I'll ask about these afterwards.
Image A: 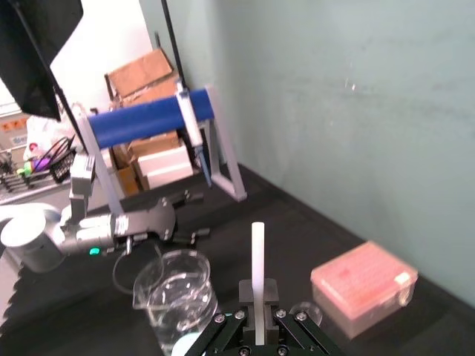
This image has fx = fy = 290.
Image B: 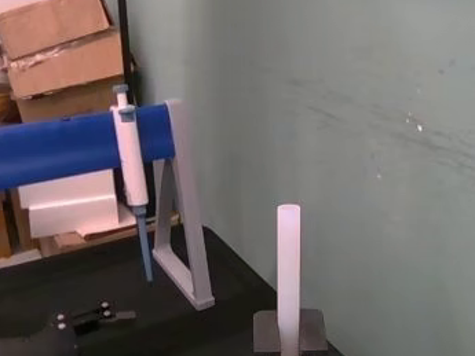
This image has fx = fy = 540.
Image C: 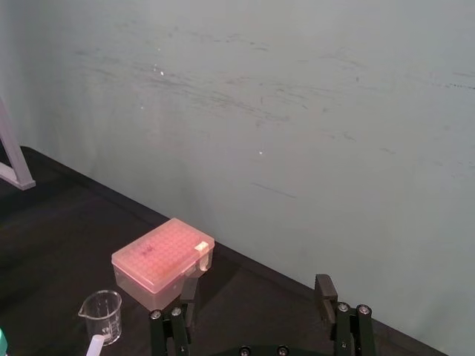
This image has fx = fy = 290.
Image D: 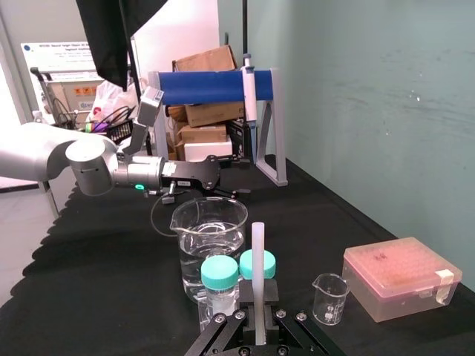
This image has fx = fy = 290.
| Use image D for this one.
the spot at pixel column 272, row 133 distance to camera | 1.74m |
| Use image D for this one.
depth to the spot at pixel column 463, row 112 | 0.65m |
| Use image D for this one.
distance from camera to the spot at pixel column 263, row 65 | 1.71m |
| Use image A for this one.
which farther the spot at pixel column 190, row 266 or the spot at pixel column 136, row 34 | the spot at pixel column 136, row 34 |
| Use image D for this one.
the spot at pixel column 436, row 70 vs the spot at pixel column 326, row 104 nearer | the spot at pixel column 436, row 70 |
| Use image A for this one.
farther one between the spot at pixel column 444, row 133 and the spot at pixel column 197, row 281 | the spot at pixel column 444, row 133 |
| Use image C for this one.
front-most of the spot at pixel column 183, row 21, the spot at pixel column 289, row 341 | the spot at pixel column 289, row 341 |
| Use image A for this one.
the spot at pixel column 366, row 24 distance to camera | 0.68m |
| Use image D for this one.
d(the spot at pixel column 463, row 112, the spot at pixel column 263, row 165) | 0.48m |
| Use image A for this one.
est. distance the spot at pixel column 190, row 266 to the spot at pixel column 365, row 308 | 0.23m |
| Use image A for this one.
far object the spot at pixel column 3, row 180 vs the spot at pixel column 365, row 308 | the spot at pixel column 3, row 180 |
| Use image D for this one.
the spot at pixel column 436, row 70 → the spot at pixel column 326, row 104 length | 0.48m |
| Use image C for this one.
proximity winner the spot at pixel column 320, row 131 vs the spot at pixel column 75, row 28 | the spot at pixel column 320, row 131 |
